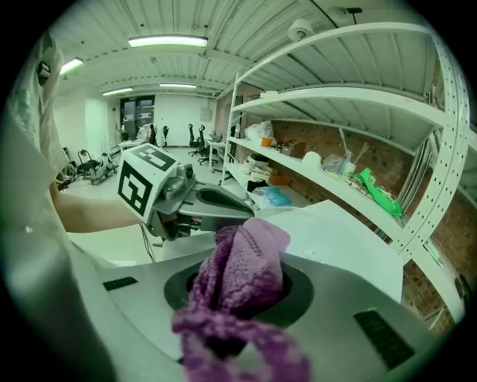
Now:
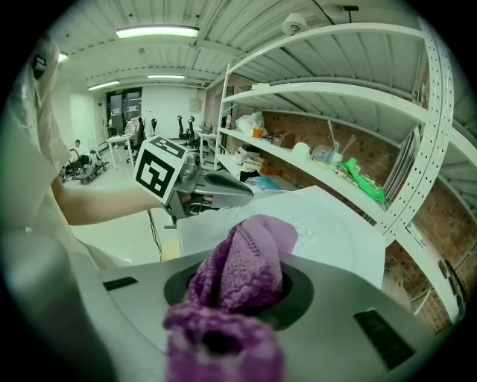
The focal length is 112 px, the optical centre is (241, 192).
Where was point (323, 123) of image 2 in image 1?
[334, 131]
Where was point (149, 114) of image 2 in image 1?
[161, 121]
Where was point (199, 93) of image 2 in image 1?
[210, 103]
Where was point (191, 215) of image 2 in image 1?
[179, 236]
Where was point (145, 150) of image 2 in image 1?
[124, 161]
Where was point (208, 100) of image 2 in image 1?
[218, 109]
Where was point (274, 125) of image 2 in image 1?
[283, 134]
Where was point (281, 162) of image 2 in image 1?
[290, 172]
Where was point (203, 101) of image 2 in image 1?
[213, 110]
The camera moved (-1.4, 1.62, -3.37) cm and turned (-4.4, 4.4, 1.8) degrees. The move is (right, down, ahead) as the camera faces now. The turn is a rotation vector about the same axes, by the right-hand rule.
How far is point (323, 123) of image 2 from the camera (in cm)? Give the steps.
In image 1: (334, 131)
Lens distortion: too large to triangulate
Depth ≈ 87.8 cm
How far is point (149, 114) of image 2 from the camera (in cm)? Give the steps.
In image 1: (161, 121)
Lens distortion: too large to triangulate
Depth ≈ 347.4 cm
